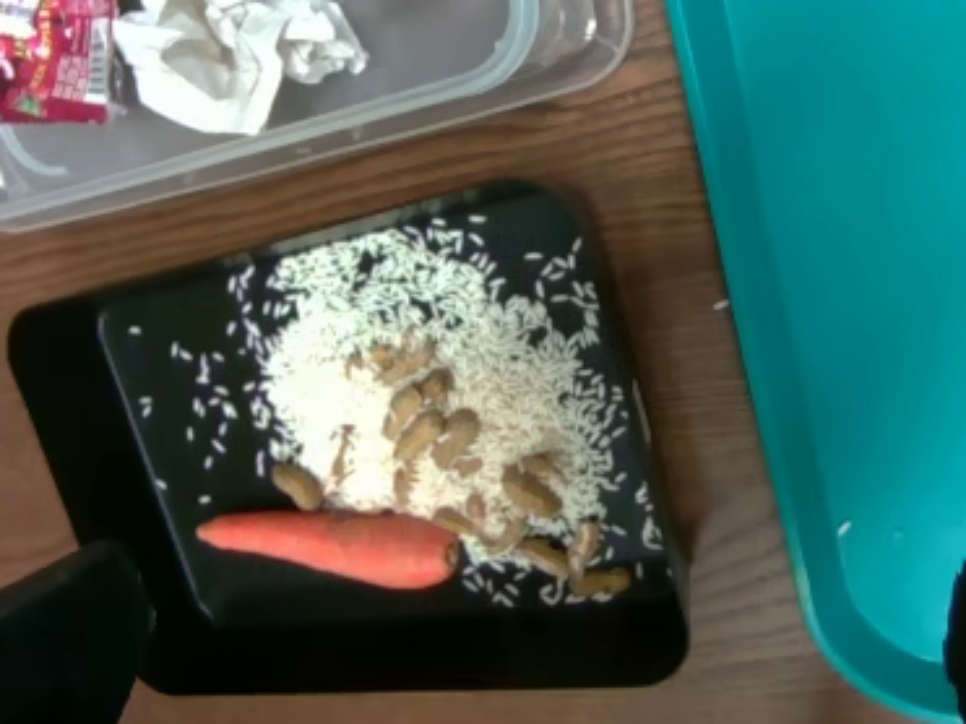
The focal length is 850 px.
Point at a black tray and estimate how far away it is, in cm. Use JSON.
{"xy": [272, 626], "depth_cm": 40.3}
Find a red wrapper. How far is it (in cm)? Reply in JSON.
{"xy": [45, 3], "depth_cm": 32.9}
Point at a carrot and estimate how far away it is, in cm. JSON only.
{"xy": [394, 550], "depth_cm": 34.3}
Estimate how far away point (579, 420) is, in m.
0.323
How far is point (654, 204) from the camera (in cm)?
29.8
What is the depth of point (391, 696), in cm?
39.5
